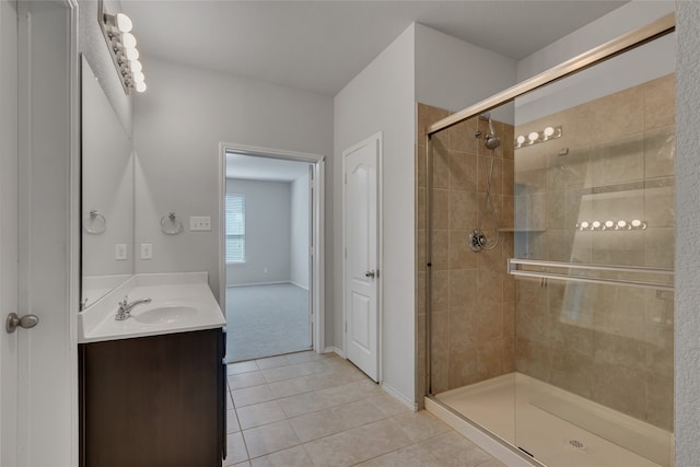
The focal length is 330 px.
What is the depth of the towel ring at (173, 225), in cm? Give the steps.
Edge pixels: (160, 223), (182, 223)
Physical size ~ 18.6 cm
Apparent size = 182 - 160 = 22 px
Depth = focal length * physical size / apparent size = 330 * 18.6 / 22 = 279.0 cm
